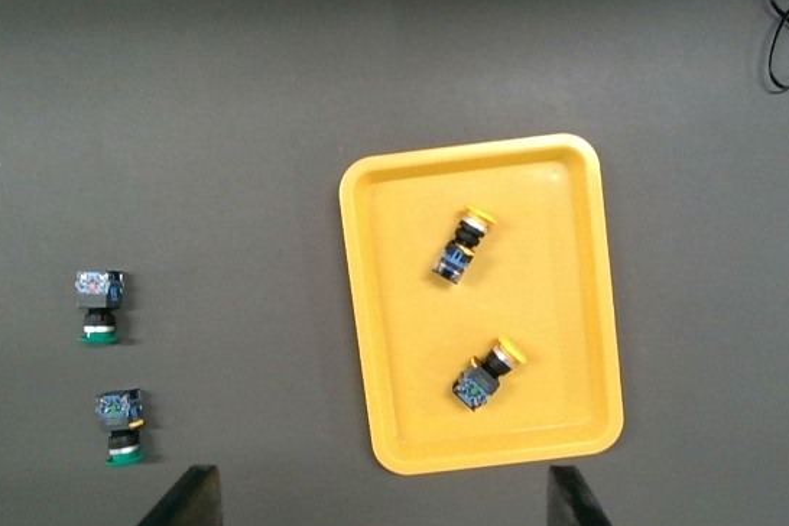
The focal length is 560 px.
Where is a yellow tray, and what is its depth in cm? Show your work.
Position in the image: (536, 286)
Edges: (465, 146), (501, 463)
Size in pixels = √((501 − 465)² + (463 − 146)²) = 319 px
Actual size ≈ 33.1 cm
Distance from the camera = focal length × actual size ÷ size in pixels = 560 × 33.1 ÷ 319 = 58.1 cm
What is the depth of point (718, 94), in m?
0.577
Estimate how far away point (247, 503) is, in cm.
63.3
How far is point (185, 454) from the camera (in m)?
0.630
